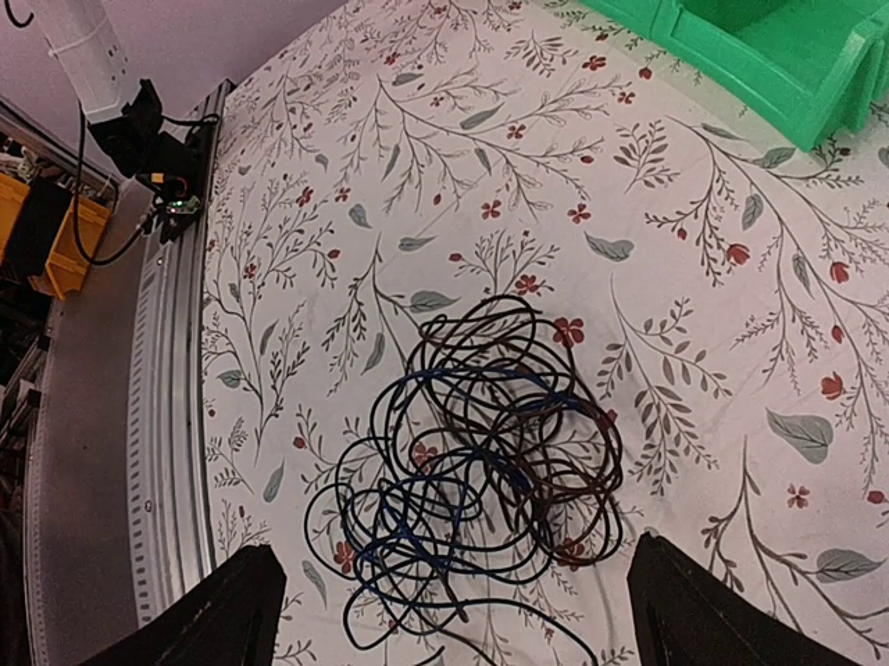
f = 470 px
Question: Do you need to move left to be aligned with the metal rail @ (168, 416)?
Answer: Yes

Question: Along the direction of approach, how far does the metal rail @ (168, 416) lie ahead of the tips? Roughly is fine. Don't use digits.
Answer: Twenty-three centimetres

